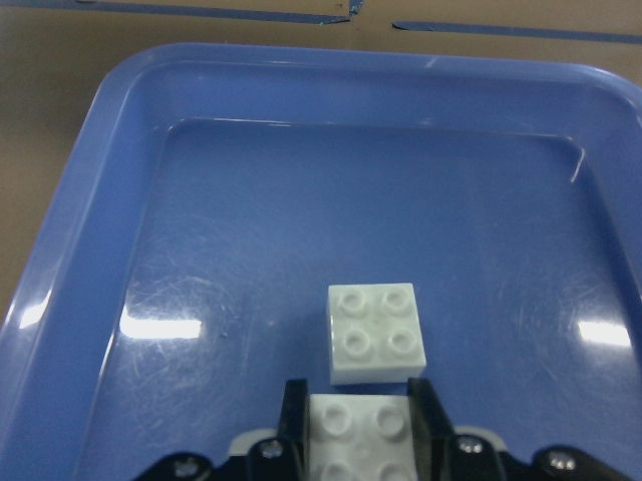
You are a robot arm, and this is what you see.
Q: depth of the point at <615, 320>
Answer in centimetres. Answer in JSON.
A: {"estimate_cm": 19.2}
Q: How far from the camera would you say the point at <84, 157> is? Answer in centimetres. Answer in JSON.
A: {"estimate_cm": 18.6}
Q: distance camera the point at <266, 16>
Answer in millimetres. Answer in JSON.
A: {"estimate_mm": 302}
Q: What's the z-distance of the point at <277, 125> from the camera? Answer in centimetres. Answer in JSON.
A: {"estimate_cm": 24.4}
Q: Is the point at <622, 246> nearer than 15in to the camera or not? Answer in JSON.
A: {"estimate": true}
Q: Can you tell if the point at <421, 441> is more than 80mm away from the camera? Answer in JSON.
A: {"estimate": true}
